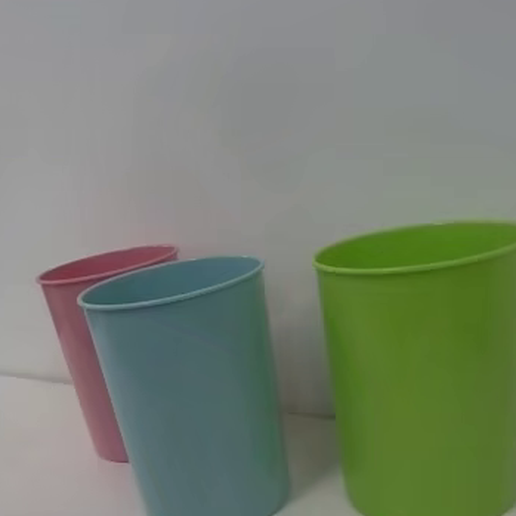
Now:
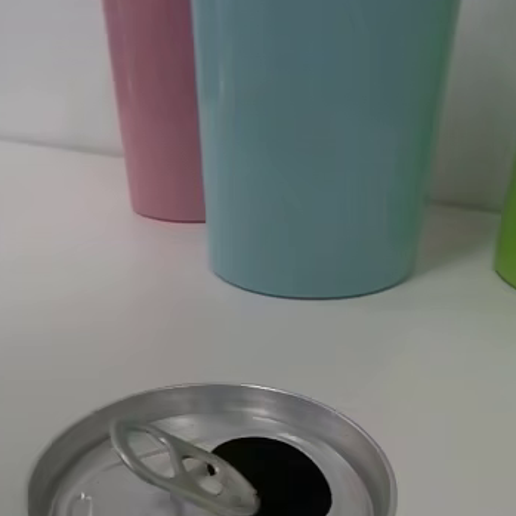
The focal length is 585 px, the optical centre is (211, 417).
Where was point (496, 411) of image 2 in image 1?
out of view
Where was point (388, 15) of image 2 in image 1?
[214, 374]
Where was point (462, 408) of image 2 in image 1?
out of view
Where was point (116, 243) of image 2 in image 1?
[80, 489]
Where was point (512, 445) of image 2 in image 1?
out of view
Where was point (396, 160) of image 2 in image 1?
[247, 443]
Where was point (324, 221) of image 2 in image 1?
[207, 487]
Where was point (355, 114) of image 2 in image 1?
[209, 426]
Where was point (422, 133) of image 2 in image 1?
[261, 422]
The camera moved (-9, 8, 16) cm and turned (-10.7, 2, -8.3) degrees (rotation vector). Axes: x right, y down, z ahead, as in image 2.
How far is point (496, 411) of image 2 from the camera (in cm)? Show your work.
Same point in image 1: out of view, so can't triangulate
Estimated depth ≈ 26.6 cm
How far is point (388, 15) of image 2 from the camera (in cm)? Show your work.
Same point in image 1: (214, 374)
Lens distortion: too large to triangulate
Estimated depth ≈ 28.2 cm
